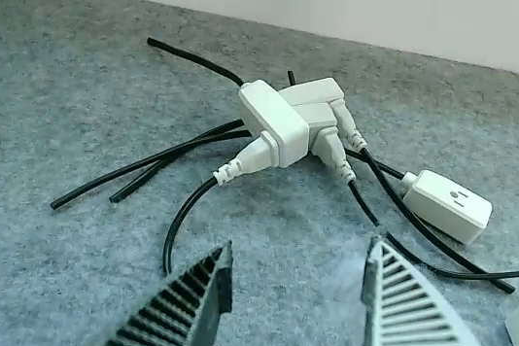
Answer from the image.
What's the actual width across the single socket (cm)?
It measures about 3.1cm.

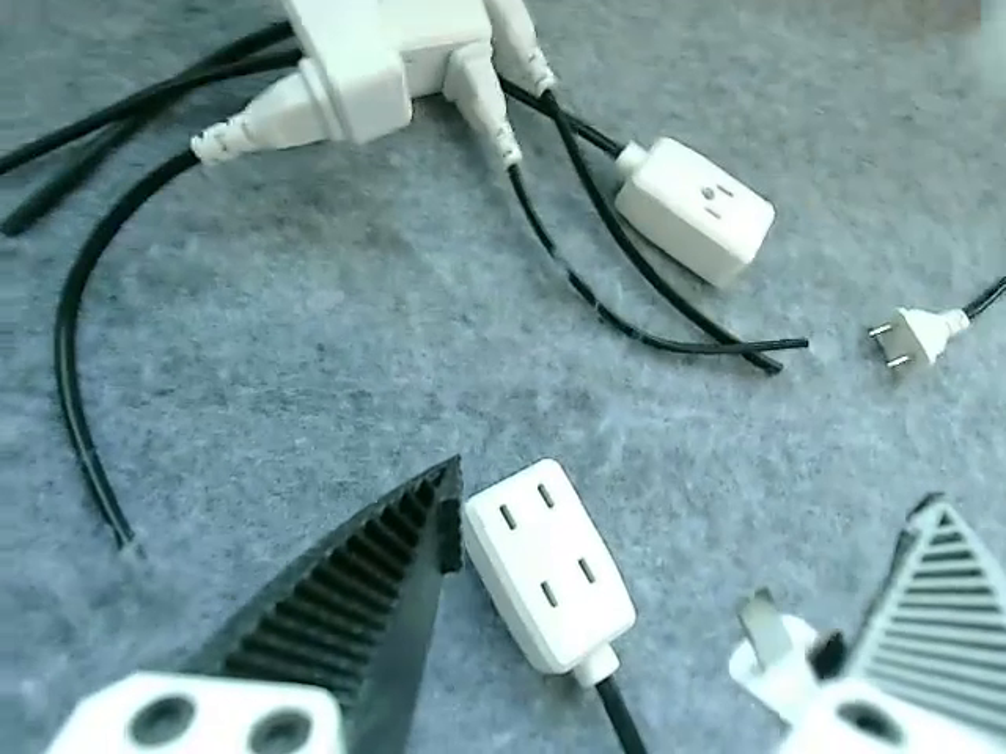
What's the actual width across the white outlet block (cm)?
It measures about 3.2cm.

